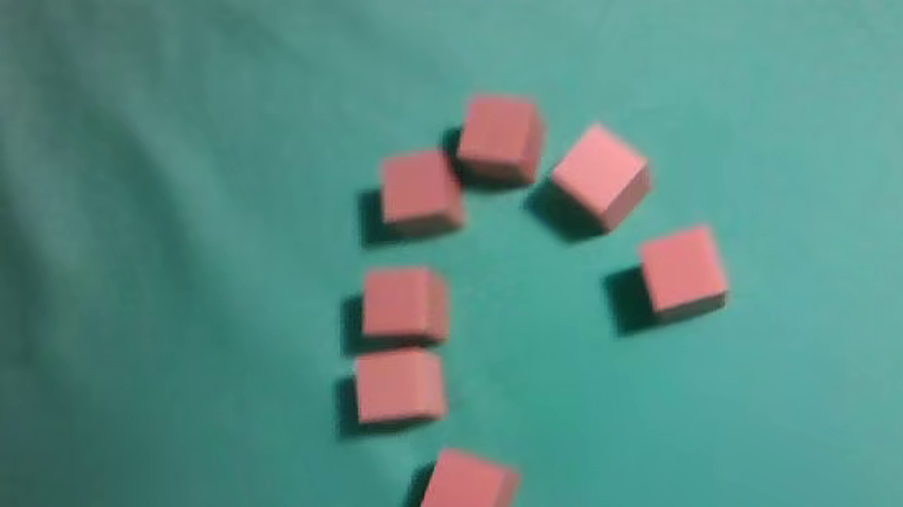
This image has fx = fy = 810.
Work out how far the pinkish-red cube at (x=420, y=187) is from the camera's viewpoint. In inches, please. 14.8
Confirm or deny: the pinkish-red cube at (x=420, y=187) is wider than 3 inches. no
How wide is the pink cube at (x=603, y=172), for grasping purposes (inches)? 1.5
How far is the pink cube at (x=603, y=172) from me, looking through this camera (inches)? 14.2
